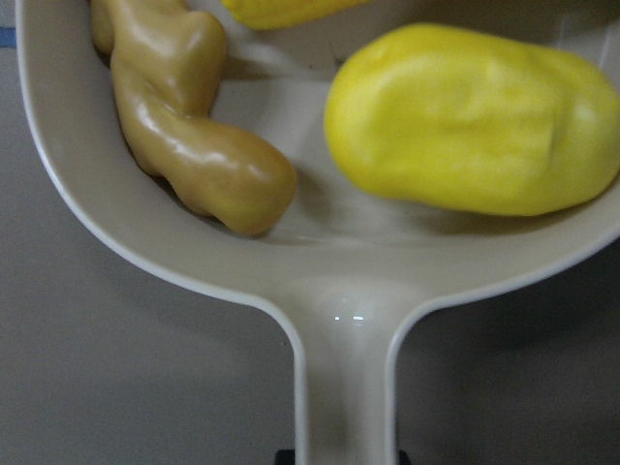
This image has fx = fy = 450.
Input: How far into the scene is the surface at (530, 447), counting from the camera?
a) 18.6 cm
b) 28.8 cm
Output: a
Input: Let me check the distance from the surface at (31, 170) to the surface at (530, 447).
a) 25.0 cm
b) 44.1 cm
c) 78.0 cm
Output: a
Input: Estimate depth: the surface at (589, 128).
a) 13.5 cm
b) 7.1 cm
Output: a
